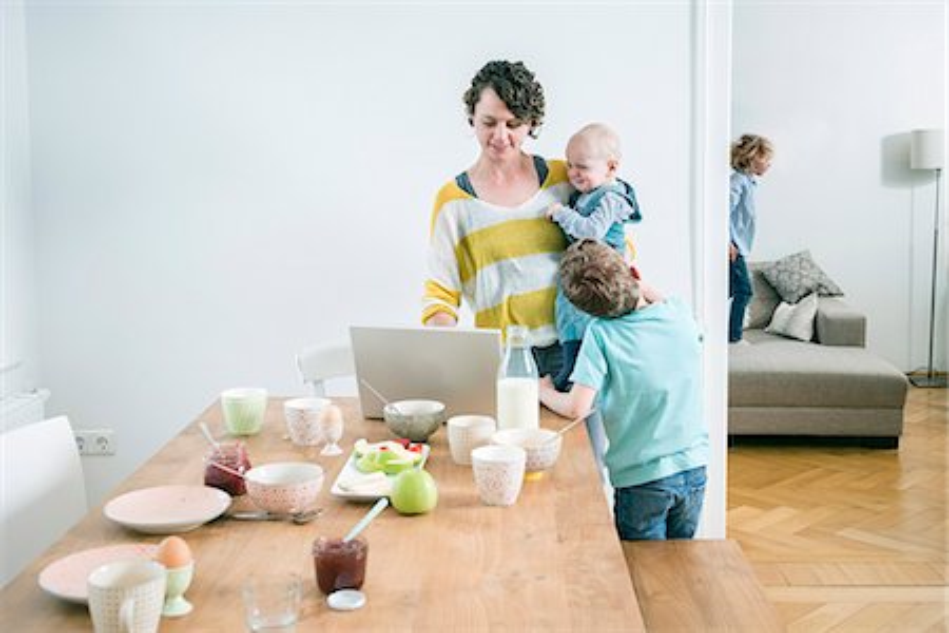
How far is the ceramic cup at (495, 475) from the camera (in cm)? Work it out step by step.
Edges: (498, 443), (498, 506)
True size: about 9.9 cm
Size in the image = 506 - 443 = 63 px
Focal length: about 1170 px
Depth = focal length * true size / size in the image = 1170 * 9.9 / 63 = 183.9 cm
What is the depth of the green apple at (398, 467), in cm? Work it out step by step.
Edges: (383, 466), (419, 461)
True size: about 6.4 cm
Size in the image = sqrt((419 - 383)^2 + (466 - 461)^2) = 36 px
Depth = focal length * true size / size in the image = 1170 * 6.4 / 36 = 208.0 cm
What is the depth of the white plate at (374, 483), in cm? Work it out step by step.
Edges: (331, 493), (430, 447)
True size: about 18.1 cm
Size in the image = sqrt((430 - 331)^2 + (493 - 447)^2) = 109 px
Depth = focal length * true size / size in the image = 1170 * 18.1 / 109 = 194.3 cm
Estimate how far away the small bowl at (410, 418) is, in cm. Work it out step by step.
Edges: (383, 419), (444, 419)
True size: about 12.0 cm
Size in the image = 444 - 383 = 61 px
Depth = focal length * true size / size in the image = 1170 * 12.0 / 61 = 230.2 cm
